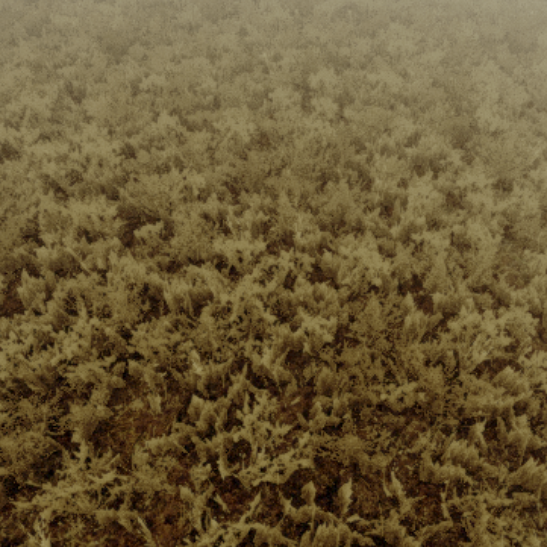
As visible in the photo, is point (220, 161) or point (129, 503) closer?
point (129, 503)

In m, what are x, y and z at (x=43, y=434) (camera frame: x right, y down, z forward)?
(-1.88, 1.29, 4.46)

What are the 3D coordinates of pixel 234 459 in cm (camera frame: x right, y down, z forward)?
(-31, 156, 447)

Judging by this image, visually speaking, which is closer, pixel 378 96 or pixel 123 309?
pixel 123 309

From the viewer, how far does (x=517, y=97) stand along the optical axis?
7.60 metres

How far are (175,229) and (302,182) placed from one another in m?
1.74

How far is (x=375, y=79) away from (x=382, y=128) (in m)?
1.34

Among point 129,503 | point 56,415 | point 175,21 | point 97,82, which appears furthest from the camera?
point 175,21

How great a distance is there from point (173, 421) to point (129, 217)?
3.11 meters

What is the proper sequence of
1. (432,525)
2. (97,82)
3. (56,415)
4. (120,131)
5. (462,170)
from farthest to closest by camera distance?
(97,82) > (120,131) > (462,170) > (56,415) > (432,525)

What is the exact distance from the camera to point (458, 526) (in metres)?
3.99

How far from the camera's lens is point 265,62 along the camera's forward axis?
9.09m

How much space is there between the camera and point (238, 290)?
190 inches

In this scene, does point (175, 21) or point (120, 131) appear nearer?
point (120, 131)

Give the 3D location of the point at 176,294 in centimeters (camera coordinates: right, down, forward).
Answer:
(-100, 19, 535)

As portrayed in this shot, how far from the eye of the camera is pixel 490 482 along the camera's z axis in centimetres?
417

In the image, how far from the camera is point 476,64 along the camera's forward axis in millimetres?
8918

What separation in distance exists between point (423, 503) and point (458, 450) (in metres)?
0.51

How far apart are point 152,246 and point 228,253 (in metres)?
1.34

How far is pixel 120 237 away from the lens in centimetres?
635

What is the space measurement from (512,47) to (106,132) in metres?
7.92

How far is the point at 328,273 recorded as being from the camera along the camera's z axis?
18.7 feet

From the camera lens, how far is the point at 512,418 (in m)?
4.27
